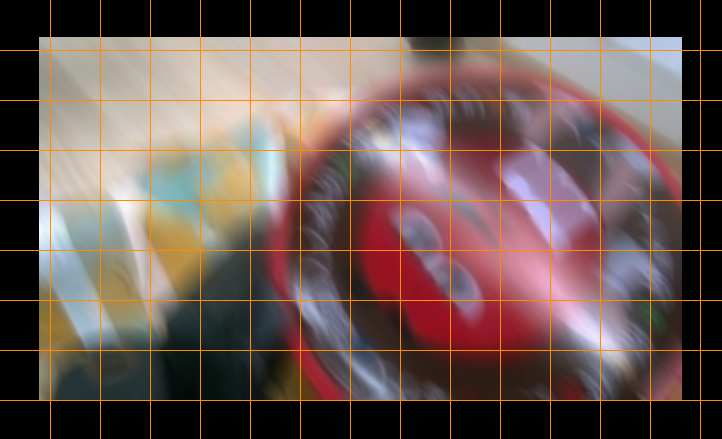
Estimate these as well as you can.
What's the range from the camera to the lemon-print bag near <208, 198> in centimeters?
19.4 cm
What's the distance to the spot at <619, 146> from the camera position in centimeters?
8.3 cm
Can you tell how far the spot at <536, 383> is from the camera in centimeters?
6.8 cm
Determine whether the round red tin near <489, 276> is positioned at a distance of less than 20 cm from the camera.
Yep
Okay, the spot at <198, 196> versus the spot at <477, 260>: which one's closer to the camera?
The spot at <477, 260>
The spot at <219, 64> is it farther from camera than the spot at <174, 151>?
Yep
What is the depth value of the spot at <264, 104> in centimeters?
32.6 cm
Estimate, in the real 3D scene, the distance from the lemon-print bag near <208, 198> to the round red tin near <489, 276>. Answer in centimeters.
14.1 cm
